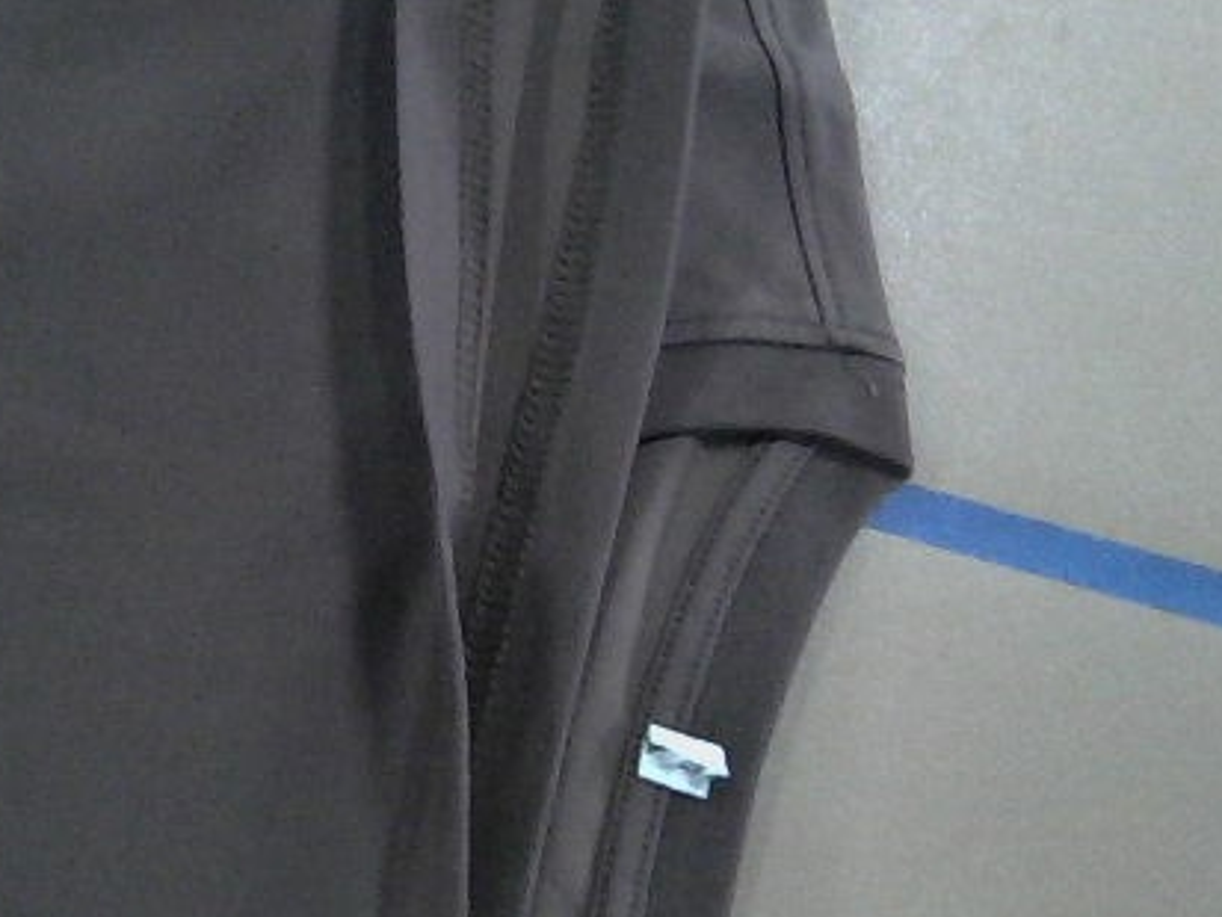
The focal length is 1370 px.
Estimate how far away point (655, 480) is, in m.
0.24
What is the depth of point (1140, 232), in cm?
25.5
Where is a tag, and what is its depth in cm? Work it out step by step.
Position in the image: (676, 761)
Opposite edges: (643, 749), (725, 777)
Span in pixels = sqrt((725 - 643)^2 + (777 - 749)^2) = 87 px
True span ≈ 1.4 cm
Distance = focal length * true span / span in pixels = 1370 * 1.4 / 87 = 22.0 cm
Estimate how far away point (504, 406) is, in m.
0.24
